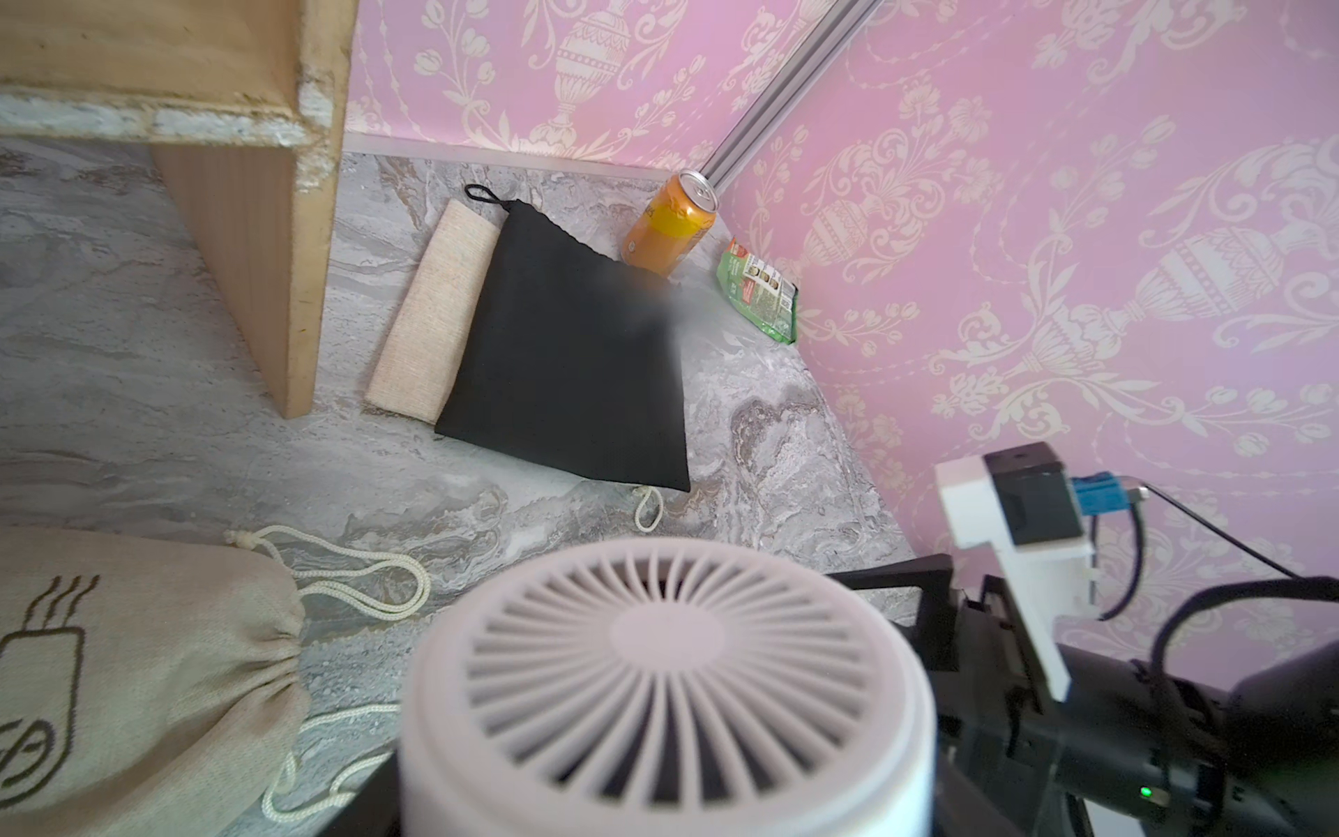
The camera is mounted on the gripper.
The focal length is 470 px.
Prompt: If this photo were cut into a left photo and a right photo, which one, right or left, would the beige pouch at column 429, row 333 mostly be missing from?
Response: Right

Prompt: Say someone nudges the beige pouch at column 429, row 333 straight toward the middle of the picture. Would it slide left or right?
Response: Right

